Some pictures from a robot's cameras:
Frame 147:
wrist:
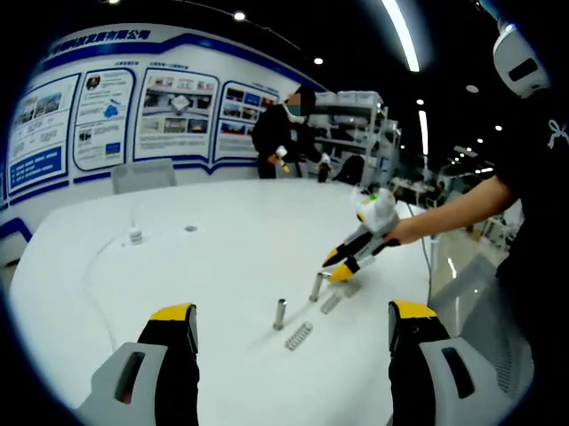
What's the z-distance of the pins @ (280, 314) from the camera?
Around 23 cm.
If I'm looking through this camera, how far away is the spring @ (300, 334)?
Around 24 cm.
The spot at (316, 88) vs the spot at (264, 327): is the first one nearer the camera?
Nope.
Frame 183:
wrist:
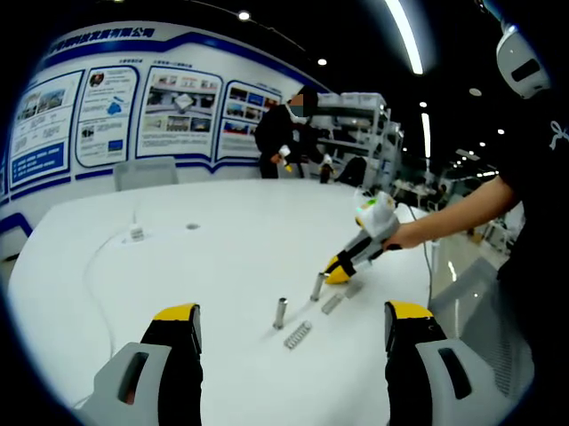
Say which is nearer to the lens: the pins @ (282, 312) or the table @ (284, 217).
The pins.
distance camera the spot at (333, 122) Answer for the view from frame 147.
Around 357 cm.
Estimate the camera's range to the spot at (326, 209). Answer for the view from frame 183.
Around 87 cm.
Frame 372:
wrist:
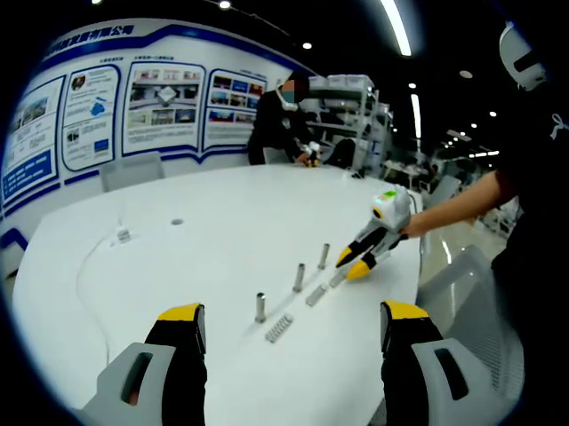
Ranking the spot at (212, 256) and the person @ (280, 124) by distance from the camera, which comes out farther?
The person @ (280, 124).
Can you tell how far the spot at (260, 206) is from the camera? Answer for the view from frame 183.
Around 77 cm.
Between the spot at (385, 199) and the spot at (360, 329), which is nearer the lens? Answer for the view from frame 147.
The spot at (360, 329).
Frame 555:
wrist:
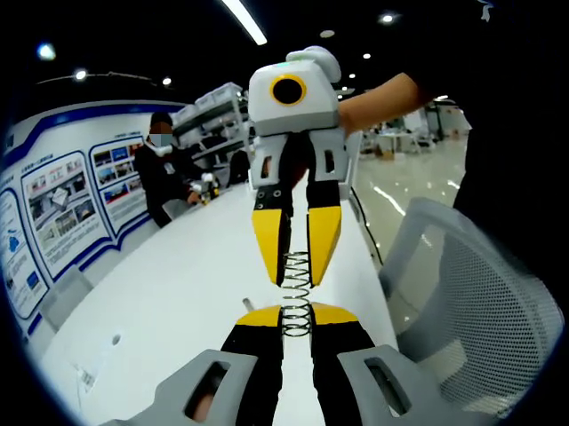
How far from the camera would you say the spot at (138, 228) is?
Around 180 cm.
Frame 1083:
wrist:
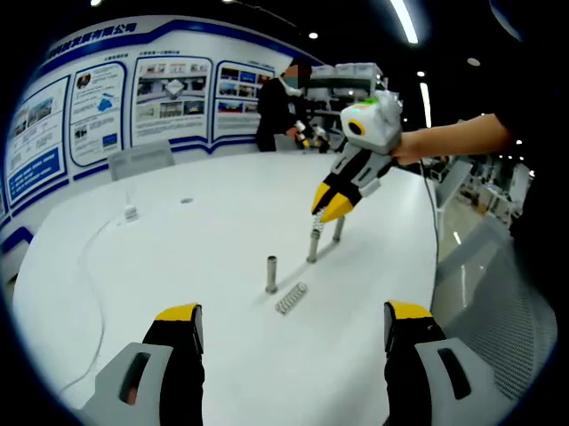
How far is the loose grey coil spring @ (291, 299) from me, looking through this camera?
Around 23 cm.
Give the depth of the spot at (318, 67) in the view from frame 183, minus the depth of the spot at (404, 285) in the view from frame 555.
248 cm.
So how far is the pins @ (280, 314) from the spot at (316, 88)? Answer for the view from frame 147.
Around 385 cm.
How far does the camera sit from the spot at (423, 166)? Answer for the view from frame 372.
Around 381 cm.
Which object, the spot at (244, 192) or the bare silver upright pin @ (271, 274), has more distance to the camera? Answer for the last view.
The spot at (244, 192).
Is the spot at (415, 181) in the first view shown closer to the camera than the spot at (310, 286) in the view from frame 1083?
Nope.
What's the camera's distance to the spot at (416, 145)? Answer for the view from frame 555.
Around 384 cm.
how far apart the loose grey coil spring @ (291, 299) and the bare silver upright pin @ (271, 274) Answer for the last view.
Around 5 cm.
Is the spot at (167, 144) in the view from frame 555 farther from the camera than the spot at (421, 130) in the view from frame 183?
Nope.
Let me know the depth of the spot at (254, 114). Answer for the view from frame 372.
Around 243 cm.
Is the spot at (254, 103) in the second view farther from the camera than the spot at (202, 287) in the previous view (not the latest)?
Yep.
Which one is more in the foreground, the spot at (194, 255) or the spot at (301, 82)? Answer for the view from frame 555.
The spot at (301, 82).
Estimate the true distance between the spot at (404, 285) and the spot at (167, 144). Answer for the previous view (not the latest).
Around 171 cm.
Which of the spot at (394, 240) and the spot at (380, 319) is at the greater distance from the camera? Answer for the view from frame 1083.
The spot at (394, 240).
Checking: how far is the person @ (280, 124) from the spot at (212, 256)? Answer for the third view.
Around 135 cm.
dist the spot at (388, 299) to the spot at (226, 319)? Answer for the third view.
Around 30 cm.
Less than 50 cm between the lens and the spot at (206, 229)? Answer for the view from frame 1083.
Yep.
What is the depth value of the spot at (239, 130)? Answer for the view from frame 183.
Around 225 cm.
